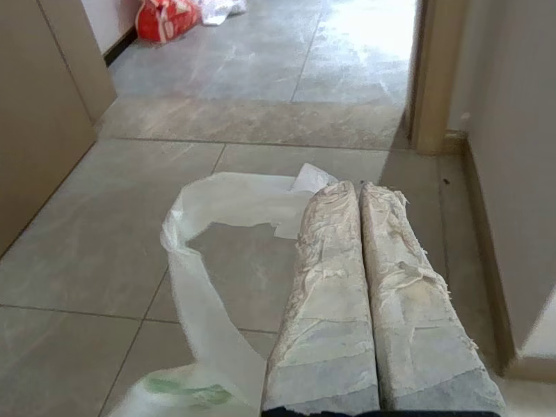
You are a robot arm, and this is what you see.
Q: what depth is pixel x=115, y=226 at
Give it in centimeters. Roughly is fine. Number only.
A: 113
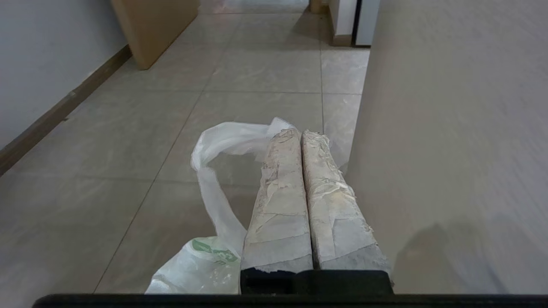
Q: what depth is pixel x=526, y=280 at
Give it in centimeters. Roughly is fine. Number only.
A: 17
